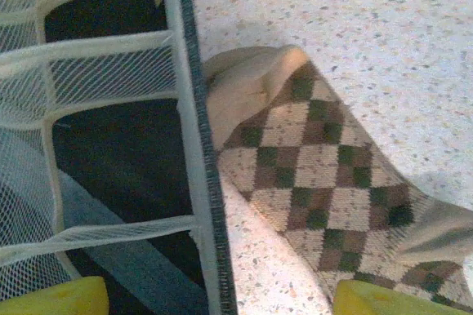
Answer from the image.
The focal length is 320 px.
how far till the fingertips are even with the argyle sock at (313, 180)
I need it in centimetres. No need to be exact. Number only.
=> 10
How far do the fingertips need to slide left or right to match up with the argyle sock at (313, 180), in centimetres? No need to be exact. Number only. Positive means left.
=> -5
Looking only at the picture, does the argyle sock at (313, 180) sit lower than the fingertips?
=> no
